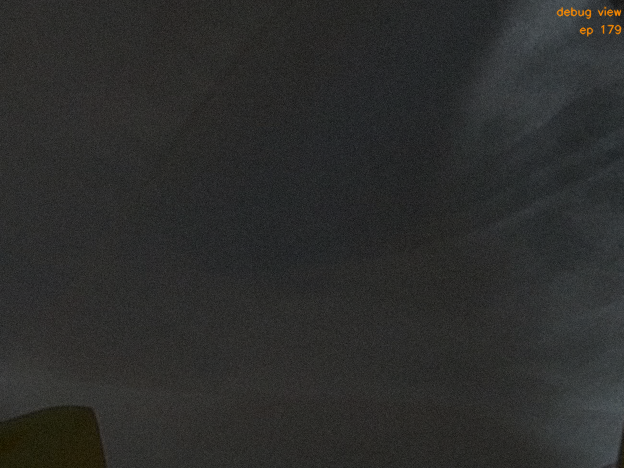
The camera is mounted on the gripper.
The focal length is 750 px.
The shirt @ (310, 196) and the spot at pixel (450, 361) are 5 cm apart.
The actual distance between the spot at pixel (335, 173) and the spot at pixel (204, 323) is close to 5 cm.
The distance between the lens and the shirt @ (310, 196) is 18 cm.
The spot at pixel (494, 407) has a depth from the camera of 18 cm.
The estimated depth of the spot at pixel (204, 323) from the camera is 19 cm.
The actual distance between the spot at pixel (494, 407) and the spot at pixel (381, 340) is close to 3 cm.
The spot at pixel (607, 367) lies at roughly 17 cm from the camera.
